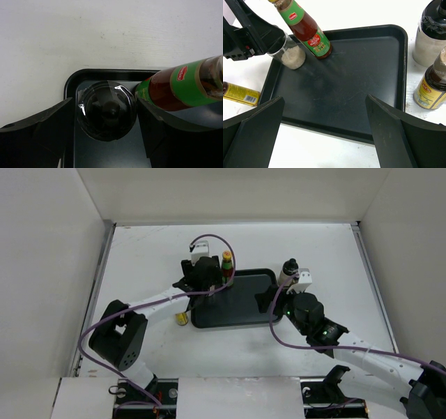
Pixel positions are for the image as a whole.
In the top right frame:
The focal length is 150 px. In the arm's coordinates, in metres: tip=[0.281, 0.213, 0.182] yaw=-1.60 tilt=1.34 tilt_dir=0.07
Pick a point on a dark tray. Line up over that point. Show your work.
Dark tray: pixel (365, 82)
Where the gripper would land: (360, 122)
Offset right in the picture ≈ 0.020 m
Offset up in the picture ≈ 0.080 m
Picture right, in the arm's axes = (cos(yaw), sin(yaw)) = (cos(-1.60), sin(-1.60)) = (-0.029, -1.000)
Picture up, in the arm's axes = (-sin(yaw), cos(yaw)) = (1.000, -0.029)
Move = offset right * picture right + offset up * picture up = 0.020 * (-0.029, -1.000) + 0.080 * (1.000, -0.029) = (0.079, -0.022) m
Goal = tip + move = (0.281, 0.213) + (0.079, -0.022) = (0.360, 0.191) m
Distance to move = sqrt(0.079^2 + (-0.022)^2) = 0.082 m
Already lined up (within 0.02 m)? 0.082 >= 0.02, so no
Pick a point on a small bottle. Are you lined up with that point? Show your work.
Small bottle: pixel (430, 88)
Where the gripper would land: (360, 122)
Offset right in the picture ≈ 0.110 m
Offset up in the picture ≈ 0.018 m
Picture right, in the arm's axes = (cos(yaw), sin(yaw)) = (cos(-1.60), sin(-1.60)) = (-0.029, -1.000)
Picture up, in the arm's axes = (-sin(yaw), cos(yaw)) = (1.000, -0.029)
Move = offset right * picture right + offset up * picture up = 0.110 * (-0.029, -1.000) + 0.018 * (1.000, -0.029) = (0.015, -0.111) m
Goal = tip + move = (0.281, 0.213) + (0.015, -0.111) = (0.296, 0.102) m
Distance to move = sqrt(0.015^2 + (-0.111)^2) = 0.112 m
Lined up (within 0.02 m)? 0.112 >= 0.02, so no
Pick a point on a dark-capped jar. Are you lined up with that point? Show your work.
Dark-capped jar: pixel (432, 34)
Where the gripper would land: (360, 122)
Offset right in the picture ≈ 0.130 m
Offset up in the picture ≈ 0.092 m
Picture right, in the arm's axes = (cos(yaw), sin(yaw)) = (cos(-1.60), sin(-1.60)) = (-0.029, -1.000)
Picture up, in the arm's axes = (-sin(yaw), cos(yaw)) = (1.000, -0.029)
Move = offset right * picture right + offset up * picture up = 0.130 * (-0.029, -1.000) + 0.092 * (1.000, -0.029) = (0.088, -0.133) m
Goal = tip + move = (0.281, 0.213) + (0.088, -0.133) = (0.369, 0.080) m
Distance to move = sqrt(0.088^2 + (-0.133)^2) = 0.159 m
Lined up (within 0.02 m)? 0.159 >= 0.02, so no
